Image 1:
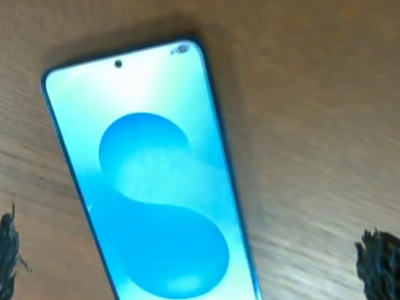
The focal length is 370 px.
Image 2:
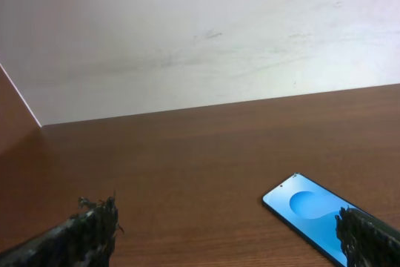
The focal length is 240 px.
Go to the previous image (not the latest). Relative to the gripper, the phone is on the left.
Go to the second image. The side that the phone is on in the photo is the right.
